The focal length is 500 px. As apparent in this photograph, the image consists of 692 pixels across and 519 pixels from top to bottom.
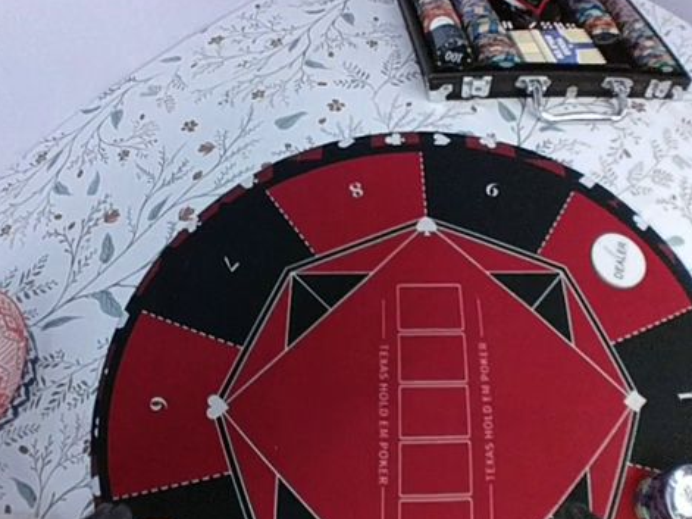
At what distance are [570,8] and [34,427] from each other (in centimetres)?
67.6

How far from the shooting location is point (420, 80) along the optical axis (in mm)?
472

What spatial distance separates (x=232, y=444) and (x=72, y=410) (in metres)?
0.130

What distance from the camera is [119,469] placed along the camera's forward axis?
0.295 metres

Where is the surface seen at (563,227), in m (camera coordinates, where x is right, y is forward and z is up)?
(0.173, 0.372, 0.027)

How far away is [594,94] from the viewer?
44.6cm

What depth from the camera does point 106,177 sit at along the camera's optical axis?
0.433m

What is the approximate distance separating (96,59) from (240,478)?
45.0cm

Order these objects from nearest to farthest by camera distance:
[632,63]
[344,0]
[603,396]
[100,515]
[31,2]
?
[100,515]
[603,396]
[31,2]
[632,63]
[344,0]

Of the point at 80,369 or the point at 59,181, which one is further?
the point at 59,181

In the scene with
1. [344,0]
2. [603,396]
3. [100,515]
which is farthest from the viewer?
[344,0]

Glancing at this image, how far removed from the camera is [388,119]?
0.443 meters

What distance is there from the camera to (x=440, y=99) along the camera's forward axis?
0.451 metres

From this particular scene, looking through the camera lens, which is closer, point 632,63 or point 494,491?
point 494,491

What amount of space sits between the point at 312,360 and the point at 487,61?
1.035 feet

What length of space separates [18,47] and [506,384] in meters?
0.528

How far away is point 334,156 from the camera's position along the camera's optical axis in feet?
1.380

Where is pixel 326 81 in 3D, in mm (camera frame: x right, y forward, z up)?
(-19, 477, 177)

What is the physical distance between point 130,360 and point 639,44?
57.7 centimetres

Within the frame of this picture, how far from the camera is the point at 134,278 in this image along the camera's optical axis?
1.227ft

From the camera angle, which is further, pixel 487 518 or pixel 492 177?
pixel 492 177

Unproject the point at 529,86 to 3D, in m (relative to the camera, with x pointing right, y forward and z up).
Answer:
(0.170, 0.427, 0.162)

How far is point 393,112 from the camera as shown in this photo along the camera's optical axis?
0.448 metres
